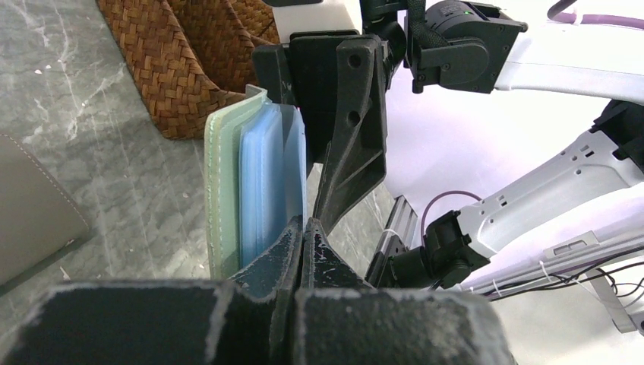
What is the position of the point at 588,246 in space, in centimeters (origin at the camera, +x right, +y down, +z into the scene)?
(56.8, 13.2, 68.7)

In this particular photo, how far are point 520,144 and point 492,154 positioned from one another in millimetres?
56

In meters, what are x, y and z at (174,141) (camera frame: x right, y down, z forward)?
(-0.146, -0.043, 0.326)

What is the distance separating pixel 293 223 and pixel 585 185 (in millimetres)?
393

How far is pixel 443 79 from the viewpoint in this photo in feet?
0.877

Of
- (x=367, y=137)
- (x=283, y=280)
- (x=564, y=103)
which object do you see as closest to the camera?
(x=283, y=280)

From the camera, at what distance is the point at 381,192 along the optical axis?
70.4 cm

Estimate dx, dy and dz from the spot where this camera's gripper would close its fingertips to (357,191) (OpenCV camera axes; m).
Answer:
(0.032, -0.013, 0.085)

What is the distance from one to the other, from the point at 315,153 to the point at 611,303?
0.807 metres

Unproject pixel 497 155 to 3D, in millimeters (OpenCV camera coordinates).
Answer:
(378, -62, 698)

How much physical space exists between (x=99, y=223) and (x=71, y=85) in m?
0.124

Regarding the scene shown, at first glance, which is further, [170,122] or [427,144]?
[427,144]

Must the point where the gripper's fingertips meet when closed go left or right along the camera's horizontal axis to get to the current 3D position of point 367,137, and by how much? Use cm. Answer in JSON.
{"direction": "right", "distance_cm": 3.8}

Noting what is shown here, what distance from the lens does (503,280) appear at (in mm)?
752

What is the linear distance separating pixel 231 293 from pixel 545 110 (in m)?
0.771

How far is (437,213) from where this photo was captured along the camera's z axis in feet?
2.596

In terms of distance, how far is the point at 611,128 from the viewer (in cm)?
36.1

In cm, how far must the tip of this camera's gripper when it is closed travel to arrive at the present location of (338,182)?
6.6

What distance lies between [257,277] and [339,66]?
0.485 feet

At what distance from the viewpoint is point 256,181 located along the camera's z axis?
0.401ft

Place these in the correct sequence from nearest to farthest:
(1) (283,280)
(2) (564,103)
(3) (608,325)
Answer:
1. (1) (283,280)
2. (2) (564,103)
3. (3) (608,325)

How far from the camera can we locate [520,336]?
973 millimetres

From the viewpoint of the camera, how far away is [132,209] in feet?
0.845

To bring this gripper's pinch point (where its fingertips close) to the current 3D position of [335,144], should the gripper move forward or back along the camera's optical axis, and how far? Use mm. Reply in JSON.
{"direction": "forward", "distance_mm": 55}

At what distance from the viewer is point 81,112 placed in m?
0.264

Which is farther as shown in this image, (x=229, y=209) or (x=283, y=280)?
(x=229, y=209)

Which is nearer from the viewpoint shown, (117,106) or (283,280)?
(283,280)
